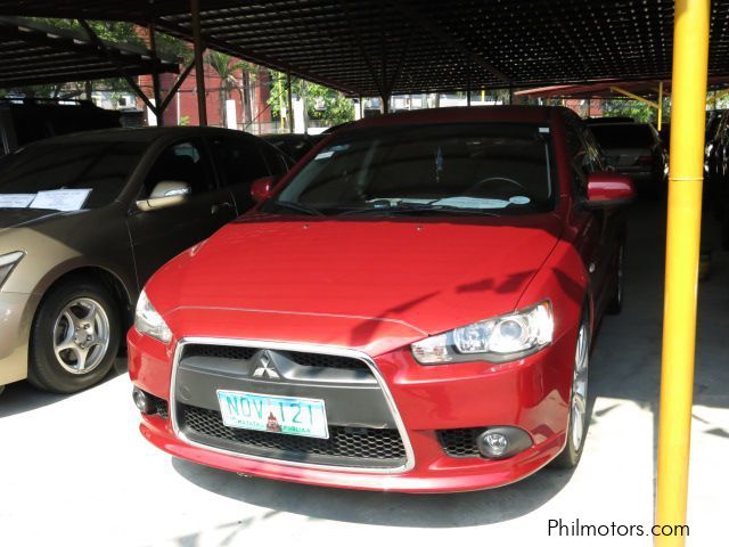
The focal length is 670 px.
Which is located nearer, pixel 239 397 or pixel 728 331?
pixel 239 397

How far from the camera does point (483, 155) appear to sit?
377 cm

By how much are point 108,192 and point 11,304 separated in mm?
1185

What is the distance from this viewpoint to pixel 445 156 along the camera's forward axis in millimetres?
3818

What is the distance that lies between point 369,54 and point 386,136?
1188 cm

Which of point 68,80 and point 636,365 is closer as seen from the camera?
point 636,365

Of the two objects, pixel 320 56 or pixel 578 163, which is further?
pixel 320 56

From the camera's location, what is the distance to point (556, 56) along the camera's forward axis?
16688mm

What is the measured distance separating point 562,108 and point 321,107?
42711mm

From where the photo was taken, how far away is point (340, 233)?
10.7 ft

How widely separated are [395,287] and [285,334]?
0.48 meters

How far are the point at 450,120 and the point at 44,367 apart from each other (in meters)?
2.81

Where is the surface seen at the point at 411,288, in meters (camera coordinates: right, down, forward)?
(0.18, 0.06, 2.62)

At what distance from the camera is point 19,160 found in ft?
17.1

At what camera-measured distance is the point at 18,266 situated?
12.4 feet

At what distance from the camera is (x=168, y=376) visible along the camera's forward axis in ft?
8.95

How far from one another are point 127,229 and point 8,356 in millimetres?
1150

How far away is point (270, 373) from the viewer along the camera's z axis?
2475 millimetres

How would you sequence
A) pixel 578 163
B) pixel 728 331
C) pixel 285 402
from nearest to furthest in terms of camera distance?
pixel 285 402 < pixel 578 163 < pixel 728 331

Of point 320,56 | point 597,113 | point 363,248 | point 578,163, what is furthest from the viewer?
point 597,113

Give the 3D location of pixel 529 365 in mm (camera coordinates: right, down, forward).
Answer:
(591, 329, 2416)

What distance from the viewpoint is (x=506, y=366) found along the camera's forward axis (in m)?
2.39

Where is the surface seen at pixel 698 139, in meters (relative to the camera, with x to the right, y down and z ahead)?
(0.96, -0.38, 1.93)
